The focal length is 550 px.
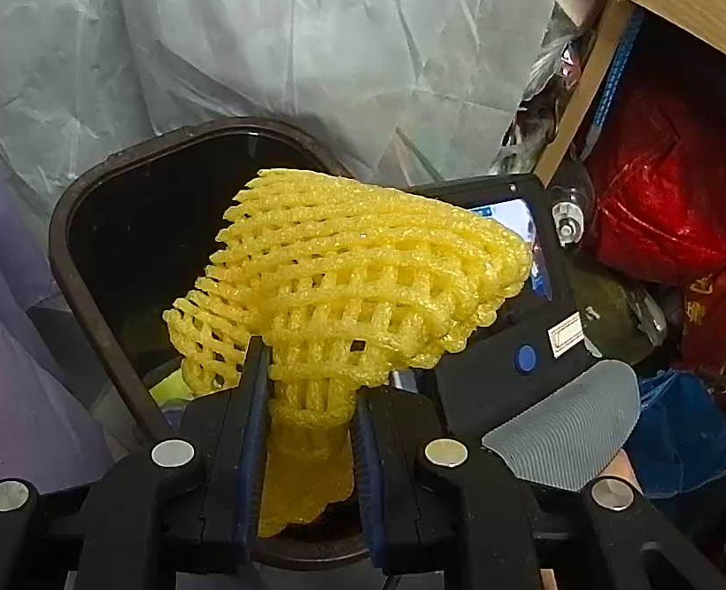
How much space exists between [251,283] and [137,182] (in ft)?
0.907

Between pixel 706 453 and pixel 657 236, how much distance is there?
246mm

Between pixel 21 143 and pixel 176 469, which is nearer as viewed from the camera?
pixel 176 469

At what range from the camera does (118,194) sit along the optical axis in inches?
13.87

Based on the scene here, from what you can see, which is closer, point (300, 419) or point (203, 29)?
point (300, 419)

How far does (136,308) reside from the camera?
47.2cm

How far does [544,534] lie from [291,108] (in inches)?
14.15

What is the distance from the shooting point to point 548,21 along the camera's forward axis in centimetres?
31.4

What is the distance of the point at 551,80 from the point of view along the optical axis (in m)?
0.363

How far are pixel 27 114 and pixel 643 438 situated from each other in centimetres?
81.1

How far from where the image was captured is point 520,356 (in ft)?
0.595

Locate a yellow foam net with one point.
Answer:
(353, 292)

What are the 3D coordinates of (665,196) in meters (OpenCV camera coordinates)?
(0.274, -0.078, 0.431)

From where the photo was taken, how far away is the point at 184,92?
42.4 centimetres

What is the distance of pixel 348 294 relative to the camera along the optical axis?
0.114 meters

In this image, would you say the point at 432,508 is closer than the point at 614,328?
Yes

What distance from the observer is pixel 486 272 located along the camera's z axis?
12.0cm

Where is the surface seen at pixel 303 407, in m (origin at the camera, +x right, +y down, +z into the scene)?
(-0.012, 0.023, 0.109)
